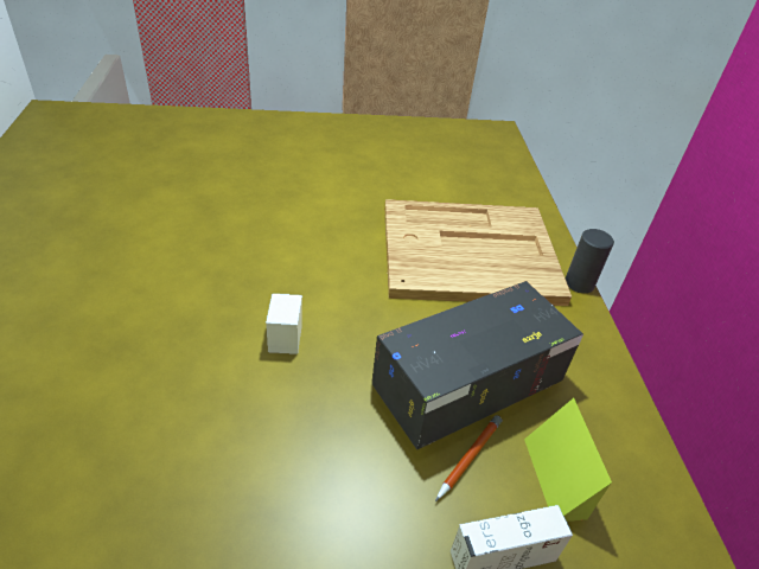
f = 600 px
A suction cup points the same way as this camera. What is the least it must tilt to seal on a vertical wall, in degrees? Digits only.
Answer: 42
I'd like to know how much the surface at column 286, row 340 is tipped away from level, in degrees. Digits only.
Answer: 90
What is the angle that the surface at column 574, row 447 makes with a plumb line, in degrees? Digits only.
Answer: 26
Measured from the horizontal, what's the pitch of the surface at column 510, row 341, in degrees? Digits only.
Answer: 0
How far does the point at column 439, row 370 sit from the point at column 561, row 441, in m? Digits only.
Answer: 0.12
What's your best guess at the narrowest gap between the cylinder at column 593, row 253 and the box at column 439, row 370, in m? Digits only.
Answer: 0.10
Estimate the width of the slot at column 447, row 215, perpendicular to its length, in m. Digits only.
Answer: 0.04
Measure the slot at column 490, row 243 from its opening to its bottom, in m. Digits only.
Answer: 0.01
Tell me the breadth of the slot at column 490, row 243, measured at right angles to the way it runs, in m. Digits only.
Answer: 0.04
